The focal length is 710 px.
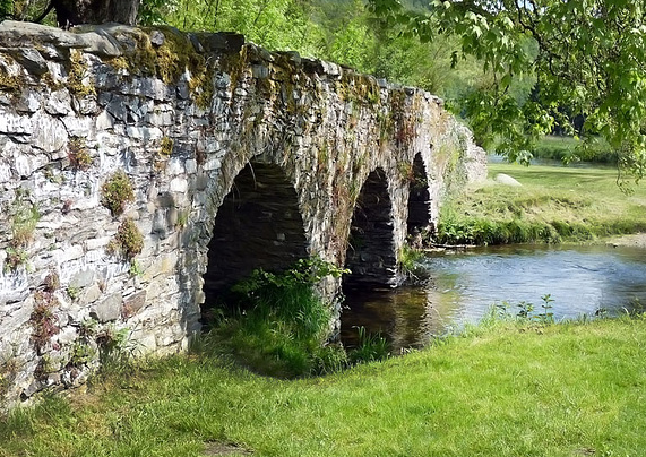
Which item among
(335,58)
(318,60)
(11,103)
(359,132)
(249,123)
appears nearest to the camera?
(11,103)

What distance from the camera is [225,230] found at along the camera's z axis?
8.53 metres

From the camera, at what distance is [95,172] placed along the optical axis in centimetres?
471

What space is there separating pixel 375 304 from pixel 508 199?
908cm

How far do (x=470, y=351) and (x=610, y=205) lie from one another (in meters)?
15.3

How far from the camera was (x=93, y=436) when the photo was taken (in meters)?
4.15

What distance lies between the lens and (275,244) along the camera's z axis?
27.4 ft

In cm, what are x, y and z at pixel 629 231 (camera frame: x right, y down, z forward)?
(801, 7, 1862)

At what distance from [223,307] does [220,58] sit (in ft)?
9.78

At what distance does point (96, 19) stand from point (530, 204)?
14.5m

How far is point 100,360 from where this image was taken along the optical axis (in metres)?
4.85

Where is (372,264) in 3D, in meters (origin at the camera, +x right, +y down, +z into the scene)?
(0.88, 0.63, 12.60)

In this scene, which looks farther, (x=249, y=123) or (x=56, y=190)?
(x=249, y=123)

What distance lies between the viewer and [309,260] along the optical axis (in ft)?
27.5

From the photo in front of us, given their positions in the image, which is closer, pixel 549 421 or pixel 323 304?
pixel 549 421

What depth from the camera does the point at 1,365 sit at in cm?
393

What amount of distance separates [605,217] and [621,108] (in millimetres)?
14583

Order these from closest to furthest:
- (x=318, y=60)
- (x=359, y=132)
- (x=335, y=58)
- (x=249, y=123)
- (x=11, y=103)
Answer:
(x=11, y=103) → (x=249, y=123) → (x=318, y=60) → (x=359, y=132) → (x=335, y=58)

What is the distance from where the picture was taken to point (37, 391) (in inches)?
168

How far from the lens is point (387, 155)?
1150cm

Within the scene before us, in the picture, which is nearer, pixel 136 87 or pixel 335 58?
pixel 136 87

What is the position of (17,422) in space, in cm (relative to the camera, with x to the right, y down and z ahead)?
(-169, 107, 396)

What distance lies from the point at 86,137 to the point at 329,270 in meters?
4.40
